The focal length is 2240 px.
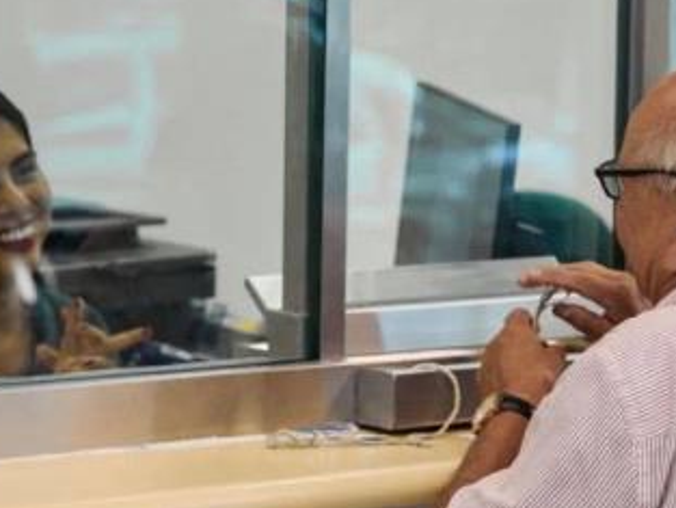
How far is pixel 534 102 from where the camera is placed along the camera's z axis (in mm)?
4558

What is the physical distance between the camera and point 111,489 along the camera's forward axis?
2421mm

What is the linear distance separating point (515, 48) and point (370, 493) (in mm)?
2517

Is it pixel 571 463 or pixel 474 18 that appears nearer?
pixel 571 463

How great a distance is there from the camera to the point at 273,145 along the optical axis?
4.02 metres

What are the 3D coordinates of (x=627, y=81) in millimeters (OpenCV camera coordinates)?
(411, -245, 3180)

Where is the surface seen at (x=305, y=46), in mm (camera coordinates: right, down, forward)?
(-41, -263, 2843)

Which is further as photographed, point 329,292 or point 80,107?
point 80,107

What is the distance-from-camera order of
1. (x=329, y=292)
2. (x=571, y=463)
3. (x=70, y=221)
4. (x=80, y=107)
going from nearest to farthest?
(x=571, y=463)
(x=329, y=292)
(x=70, y=221)
(x=80, y=107)

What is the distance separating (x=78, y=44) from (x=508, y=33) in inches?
37.2

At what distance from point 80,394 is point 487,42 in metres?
2.48

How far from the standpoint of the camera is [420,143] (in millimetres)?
3522

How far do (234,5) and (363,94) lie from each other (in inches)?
38.2

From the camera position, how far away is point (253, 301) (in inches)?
116

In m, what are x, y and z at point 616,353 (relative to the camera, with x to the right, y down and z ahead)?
(0.28, 0.10, 2.24)

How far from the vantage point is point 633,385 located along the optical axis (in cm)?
220

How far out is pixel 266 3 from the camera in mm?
4982

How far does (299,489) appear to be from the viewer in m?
2.44

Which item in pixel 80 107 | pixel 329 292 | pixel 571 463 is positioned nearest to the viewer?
pixel 571 463

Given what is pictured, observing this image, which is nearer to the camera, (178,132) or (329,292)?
(329,292)

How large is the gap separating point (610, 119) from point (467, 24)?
1.64 m

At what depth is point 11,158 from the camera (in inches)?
141

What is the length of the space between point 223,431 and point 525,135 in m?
1.50
